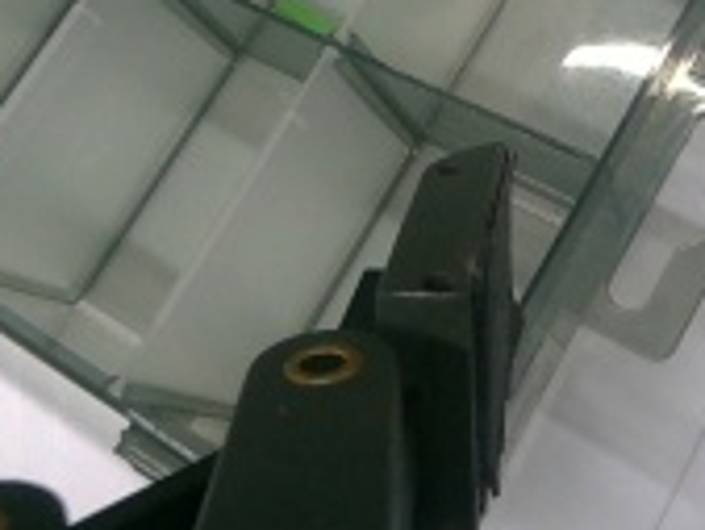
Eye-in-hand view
[INFO] more remote of the box wall at (657, 127) and pixel (85, 248): Pixel (85, 248).
[INFO] closer: pixel (252, 310) or pixel (448, 527): Pixel (448, 527).
[INFO] camera range to pixel (344, 89): 15 cm.
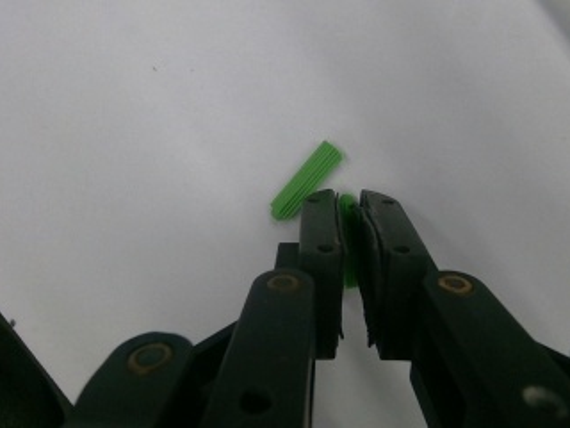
[INFO] closer: pixel (191, 18) or pixel (480, 391): Pixel (480, 391).
[INFO] camera range to pixel (132, 223): 12 cm.
